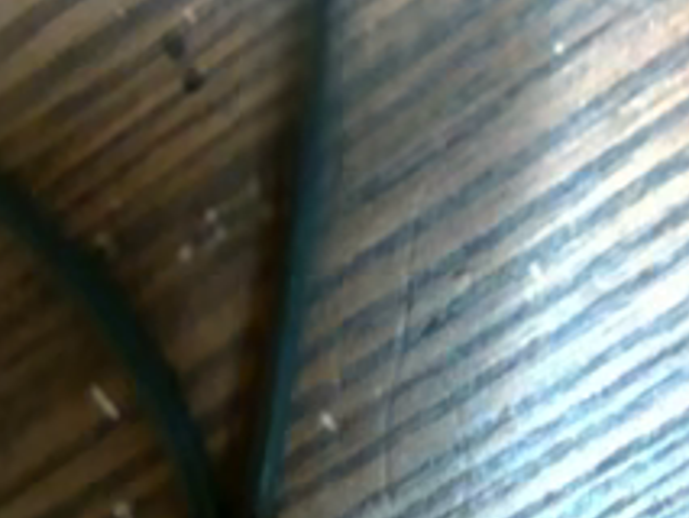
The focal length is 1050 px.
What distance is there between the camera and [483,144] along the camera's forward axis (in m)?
0.09

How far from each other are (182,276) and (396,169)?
0.066 ft

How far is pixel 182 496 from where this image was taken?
0.308 ft

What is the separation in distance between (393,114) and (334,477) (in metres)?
0.03

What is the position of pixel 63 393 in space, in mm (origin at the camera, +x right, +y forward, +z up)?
(-25, 90, -12)

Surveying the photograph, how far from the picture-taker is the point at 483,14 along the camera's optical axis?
8.7 centimetres

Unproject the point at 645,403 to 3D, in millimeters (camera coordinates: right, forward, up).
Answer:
(26, 97, -13)

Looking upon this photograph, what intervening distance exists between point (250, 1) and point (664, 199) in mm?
39

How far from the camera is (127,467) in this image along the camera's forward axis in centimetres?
9.3

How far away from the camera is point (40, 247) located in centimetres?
8.7

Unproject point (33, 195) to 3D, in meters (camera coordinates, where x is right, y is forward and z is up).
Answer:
(-0.026, 0.086, 0.005)

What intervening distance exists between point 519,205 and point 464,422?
20 mm

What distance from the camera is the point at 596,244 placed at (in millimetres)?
93

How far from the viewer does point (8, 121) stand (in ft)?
0.28

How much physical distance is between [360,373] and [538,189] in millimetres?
22

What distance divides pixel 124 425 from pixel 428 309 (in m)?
0.03

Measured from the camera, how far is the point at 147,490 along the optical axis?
0.306 ft

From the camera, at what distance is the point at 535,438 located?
0.10 m
